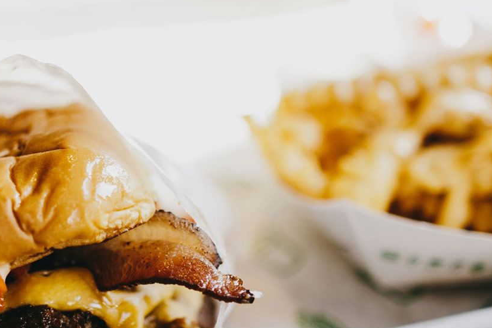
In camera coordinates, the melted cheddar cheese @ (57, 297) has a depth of 218 mm.
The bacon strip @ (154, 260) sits 218 mm from the camera.
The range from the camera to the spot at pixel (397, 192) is 306 mm.
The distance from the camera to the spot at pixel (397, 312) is 301 mm.
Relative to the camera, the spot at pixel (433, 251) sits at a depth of 286 mm.
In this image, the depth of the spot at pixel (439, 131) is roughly 318 mm.
